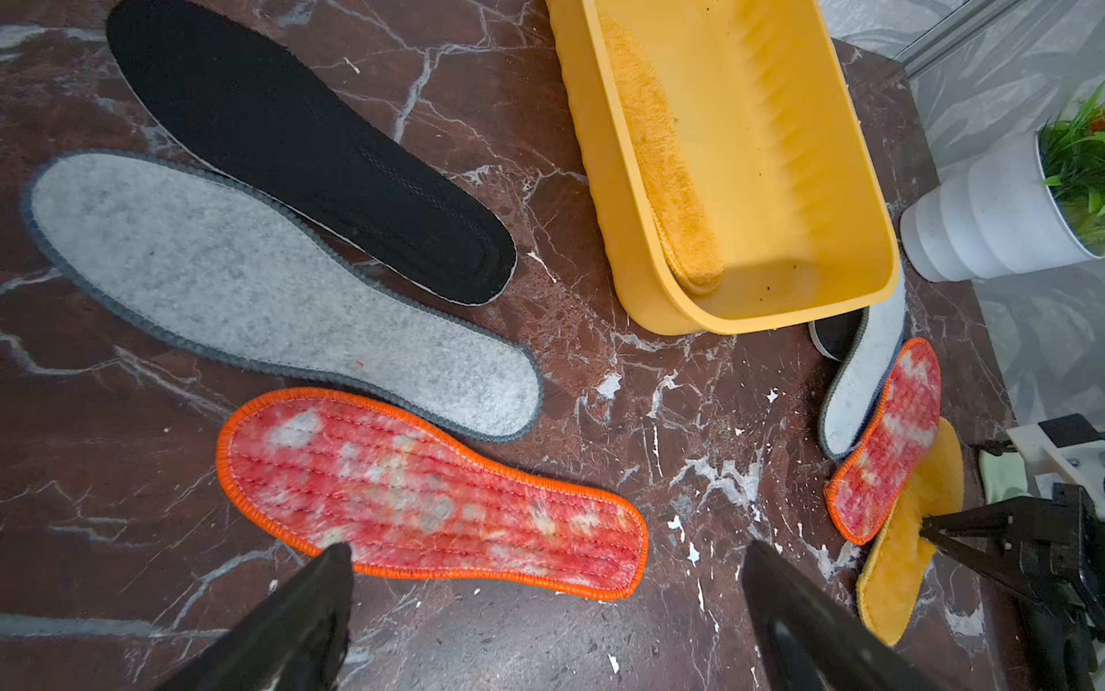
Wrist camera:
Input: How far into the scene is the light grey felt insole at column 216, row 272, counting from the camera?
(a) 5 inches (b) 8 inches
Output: b
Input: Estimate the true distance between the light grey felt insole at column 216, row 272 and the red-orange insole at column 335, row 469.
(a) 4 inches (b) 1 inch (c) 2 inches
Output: a
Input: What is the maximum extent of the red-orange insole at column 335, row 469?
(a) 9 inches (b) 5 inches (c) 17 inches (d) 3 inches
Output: a
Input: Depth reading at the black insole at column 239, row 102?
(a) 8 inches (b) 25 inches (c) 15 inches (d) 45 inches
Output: a
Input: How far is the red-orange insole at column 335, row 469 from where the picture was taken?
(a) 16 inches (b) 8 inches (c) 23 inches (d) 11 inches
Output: b
